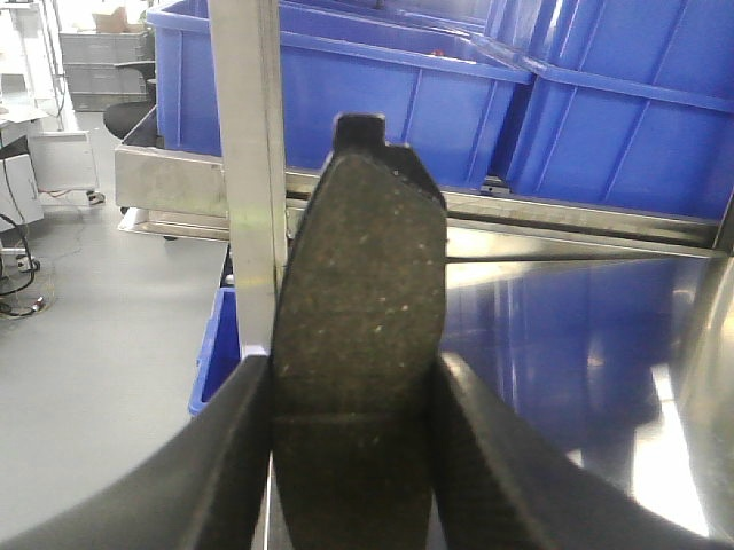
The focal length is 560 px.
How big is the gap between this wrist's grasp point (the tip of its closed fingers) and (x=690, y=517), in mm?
353

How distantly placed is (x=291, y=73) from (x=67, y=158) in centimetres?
236.6

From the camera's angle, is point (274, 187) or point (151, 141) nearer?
point (274, 187)

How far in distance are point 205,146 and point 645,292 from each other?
54.2 centimetres

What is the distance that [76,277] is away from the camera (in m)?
2.14

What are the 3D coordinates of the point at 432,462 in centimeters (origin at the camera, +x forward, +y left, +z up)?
(11.7, -1.6, -4.4)

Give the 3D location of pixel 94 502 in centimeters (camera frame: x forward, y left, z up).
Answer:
(6.6, 3.0, -2.9)

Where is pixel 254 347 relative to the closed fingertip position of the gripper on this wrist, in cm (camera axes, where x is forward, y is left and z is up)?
(57.8, 12.5, -9.1)

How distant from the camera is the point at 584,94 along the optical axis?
0.70 meters

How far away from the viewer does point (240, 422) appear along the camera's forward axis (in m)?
0.09

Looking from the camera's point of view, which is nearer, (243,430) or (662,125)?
(243,430)

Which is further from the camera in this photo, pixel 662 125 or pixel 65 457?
pixel 65 457

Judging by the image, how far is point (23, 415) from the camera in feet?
4.95

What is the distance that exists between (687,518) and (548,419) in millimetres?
108

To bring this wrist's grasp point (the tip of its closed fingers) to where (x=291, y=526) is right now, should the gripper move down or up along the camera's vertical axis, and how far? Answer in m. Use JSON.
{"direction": "down", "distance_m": 0.026}

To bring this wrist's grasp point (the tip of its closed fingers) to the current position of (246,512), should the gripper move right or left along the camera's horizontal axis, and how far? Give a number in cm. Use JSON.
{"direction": "left", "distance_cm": 1.8}

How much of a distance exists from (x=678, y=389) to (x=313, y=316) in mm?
475

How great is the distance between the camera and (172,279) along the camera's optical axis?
2.15m

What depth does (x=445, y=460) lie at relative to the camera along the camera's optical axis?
0.349ft

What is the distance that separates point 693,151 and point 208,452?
83.6cm

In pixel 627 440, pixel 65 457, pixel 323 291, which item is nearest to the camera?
pixel 323 291

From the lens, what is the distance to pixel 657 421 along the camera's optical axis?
0.44 meters

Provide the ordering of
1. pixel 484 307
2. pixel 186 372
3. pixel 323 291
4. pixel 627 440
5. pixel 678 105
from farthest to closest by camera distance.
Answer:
pixel 186 372 > pixel 678 105 > pixel 484 307 > pixel 627 440 > pixel 323 291

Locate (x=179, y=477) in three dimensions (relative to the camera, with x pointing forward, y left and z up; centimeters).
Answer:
(7.3, 2.3, -2.9)

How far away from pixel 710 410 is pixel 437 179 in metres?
0.44

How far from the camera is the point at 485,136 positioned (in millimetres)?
762

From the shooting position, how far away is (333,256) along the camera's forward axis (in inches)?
4.23
